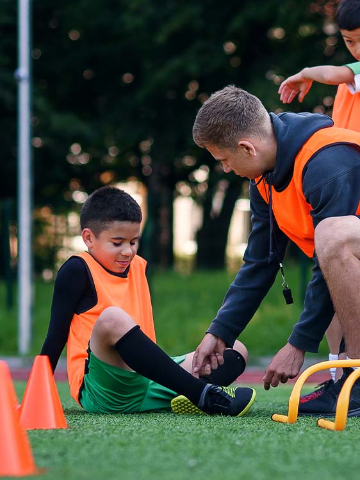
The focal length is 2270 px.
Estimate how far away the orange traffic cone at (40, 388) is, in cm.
846.9
